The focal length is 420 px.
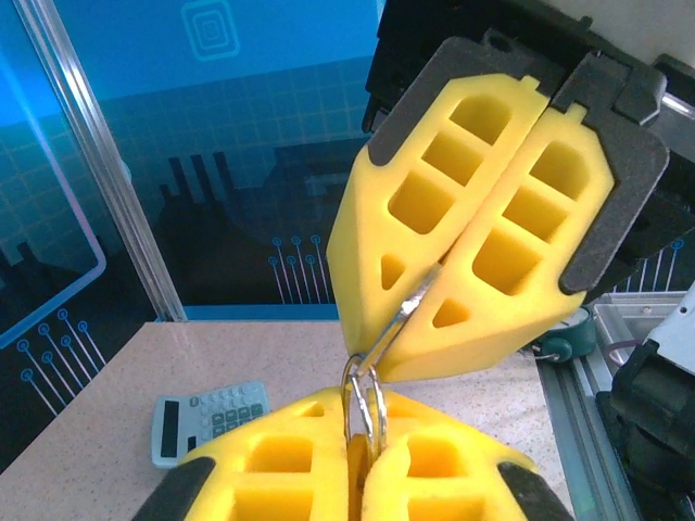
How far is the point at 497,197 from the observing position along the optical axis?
0.080m

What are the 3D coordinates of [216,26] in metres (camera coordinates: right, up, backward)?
(-0.186, 0.331, -0.595)

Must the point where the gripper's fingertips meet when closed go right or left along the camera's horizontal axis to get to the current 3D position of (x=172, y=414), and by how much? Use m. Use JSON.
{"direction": "left", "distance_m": 0.235}

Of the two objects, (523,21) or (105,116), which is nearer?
(523,21)

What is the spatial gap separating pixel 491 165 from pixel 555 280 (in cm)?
2.4

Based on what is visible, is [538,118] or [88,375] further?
[88,375]

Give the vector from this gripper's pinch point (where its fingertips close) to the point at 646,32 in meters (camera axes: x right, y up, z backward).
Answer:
(0.069, 0.088, -0.006)

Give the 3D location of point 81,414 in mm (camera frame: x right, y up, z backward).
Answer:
(-403, -234, -635)

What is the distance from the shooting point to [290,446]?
71 millimetres

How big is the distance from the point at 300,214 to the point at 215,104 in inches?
8.52

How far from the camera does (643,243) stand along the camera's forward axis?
120 mm

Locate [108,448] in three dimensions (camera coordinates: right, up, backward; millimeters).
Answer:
(-325, -257, -568)

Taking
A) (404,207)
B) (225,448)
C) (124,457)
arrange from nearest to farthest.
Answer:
(225,448) < (404,207) < (124,457)

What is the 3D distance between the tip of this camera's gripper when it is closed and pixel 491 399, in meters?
0.500

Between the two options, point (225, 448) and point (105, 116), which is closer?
point (225, 448)

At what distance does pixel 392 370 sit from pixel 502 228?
0.108ft

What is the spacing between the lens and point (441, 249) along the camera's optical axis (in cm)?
7.7

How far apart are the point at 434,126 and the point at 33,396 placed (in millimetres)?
747

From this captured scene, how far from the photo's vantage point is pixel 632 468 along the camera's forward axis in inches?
16.23

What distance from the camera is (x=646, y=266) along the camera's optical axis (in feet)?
2.098

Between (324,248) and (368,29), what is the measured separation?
13.69 inches

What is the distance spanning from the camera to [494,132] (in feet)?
0.290

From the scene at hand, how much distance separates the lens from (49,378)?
0.636 metres

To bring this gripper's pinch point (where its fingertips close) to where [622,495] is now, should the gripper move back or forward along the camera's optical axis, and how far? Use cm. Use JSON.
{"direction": "forward", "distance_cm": 31.8}

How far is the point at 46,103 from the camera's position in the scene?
25.33 inches

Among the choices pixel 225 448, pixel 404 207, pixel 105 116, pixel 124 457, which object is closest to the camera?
pixel 225 448

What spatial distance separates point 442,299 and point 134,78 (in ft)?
2.432
